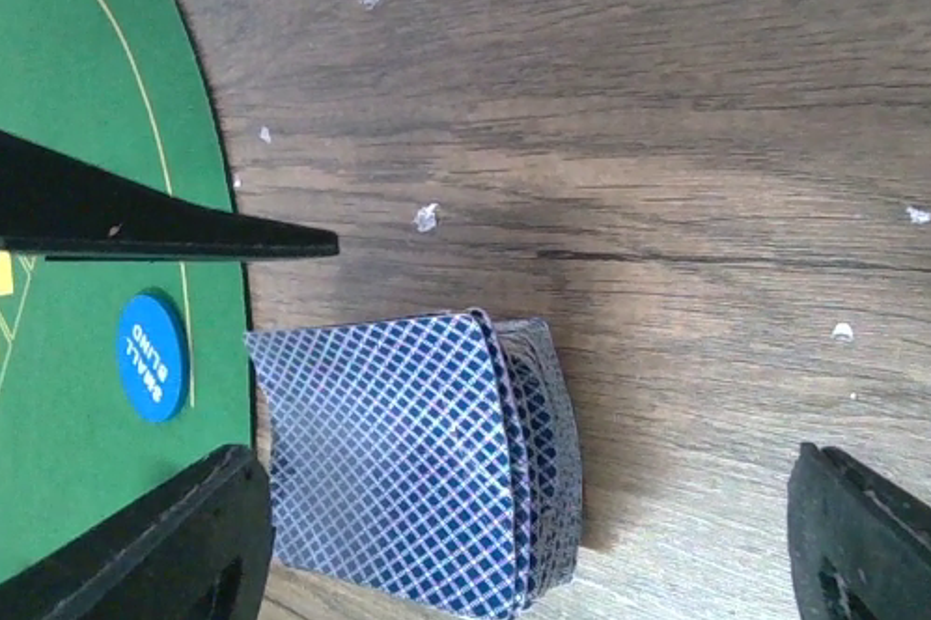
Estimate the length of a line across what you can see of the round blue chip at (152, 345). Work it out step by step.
True span ≈ 4.8 cm
Edge pixels: (152, 295), (152, 421)
Span in pixels = 421 − 295 = 126 px
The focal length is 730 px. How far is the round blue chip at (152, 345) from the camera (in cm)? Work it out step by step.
Depth = focal length × true span / span in pixels = 730 × 4.8 / 126 = 27.8 cm
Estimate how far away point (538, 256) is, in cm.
17.6
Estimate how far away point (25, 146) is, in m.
0.121
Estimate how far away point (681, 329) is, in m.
0.154
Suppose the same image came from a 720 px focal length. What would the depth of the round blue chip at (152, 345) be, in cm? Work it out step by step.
Depth = focal length × true span / span in pixels = 720 × 4.8 / 126 = 27.4 cm
